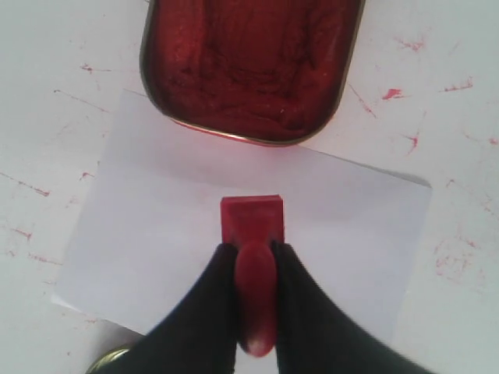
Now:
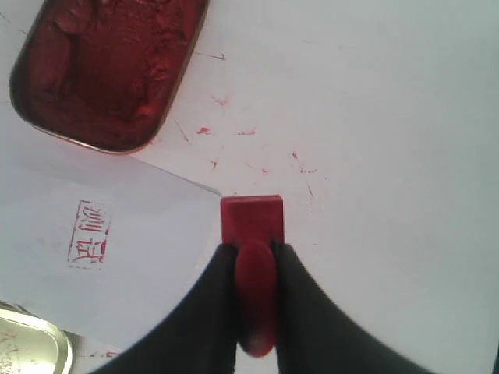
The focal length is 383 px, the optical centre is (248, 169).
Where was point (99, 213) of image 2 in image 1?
hidden
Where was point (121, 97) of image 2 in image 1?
[275, 63]
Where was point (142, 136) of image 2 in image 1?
[313, 117]
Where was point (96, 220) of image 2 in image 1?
hidden
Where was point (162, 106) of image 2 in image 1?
[336, 66]
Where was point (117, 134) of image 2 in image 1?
[278, 116]
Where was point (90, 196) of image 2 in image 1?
hidden
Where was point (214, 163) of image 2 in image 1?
[413, 139]
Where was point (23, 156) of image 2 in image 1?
[165, 160]
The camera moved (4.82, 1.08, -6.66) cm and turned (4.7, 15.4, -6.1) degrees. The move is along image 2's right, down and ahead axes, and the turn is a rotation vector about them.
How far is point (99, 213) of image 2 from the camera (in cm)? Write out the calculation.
In image 1: hidden, so can't triangulate
Estimated depth ≈ 23.7 cm
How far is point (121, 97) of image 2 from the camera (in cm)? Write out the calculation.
In image 1: (275, 63)
Lens distortion: small
With the camera's turn undone = (275, 63) rotated by (-4.7, -15.4, 6.1) degrees = (181, 93)
Disparity in x = 181 − 121 = 60 px
Pixels from centre = 181 − 248 = -67 px
Depth = (focal length × move right − pixels from centre × move ahead) ÷ disparity = (383 × 4.82 − (-67) × (-6.66)) ÷ 60 = (1846.06 − 446.22) ÷ 60 = 1399.84 ÷ 60 = 23.3 cm
